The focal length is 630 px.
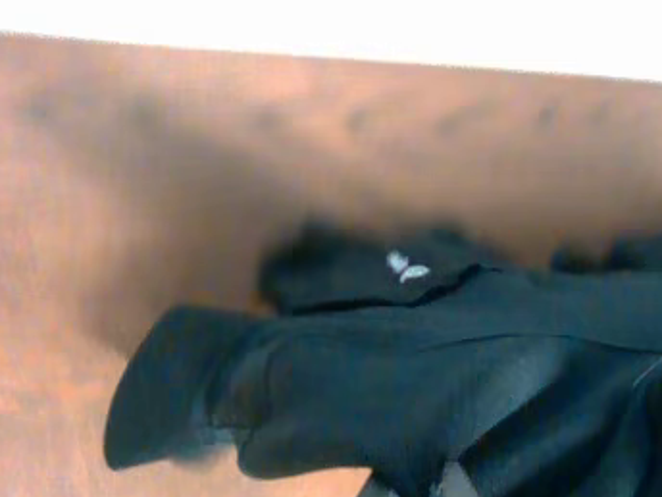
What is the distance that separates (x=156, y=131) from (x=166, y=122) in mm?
14

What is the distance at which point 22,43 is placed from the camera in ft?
1.988

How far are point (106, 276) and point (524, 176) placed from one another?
43.7 cm

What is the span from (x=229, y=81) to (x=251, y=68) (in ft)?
0.096

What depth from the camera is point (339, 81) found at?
2.215ft

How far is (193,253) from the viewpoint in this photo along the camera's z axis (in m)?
0.559

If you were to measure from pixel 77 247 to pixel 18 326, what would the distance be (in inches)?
2.97

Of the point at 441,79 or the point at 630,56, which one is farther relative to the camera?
the point at 630,56

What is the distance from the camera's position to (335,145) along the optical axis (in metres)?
0.641

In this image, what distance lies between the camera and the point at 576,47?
0.752 m

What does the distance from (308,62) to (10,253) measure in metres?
0.338

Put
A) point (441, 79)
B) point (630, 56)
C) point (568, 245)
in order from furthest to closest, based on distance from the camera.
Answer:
point (630, 56) > point (441, 79) > point (568, 245)

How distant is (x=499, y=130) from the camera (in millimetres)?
705

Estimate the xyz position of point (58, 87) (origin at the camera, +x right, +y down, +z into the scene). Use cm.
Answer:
(-23.8, -14.2, 59.5)

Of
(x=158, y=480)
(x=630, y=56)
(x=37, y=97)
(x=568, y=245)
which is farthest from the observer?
(x=630, y=56)

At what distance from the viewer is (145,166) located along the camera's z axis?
1.912ft

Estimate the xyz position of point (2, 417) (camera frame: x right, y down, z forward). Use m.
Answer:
(-0.230, 0.120, 0.474)

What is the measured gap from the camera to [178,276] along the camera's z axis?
54.7cm

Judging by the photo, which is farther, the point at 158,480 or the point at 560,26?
the point at 560,26

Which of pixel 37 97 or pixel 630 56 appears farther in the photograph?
pixel 630 56

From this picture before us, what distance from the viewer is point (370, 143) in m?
0.652

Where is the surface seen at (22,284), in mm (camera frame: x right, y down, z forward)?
(-235, 28, 517)
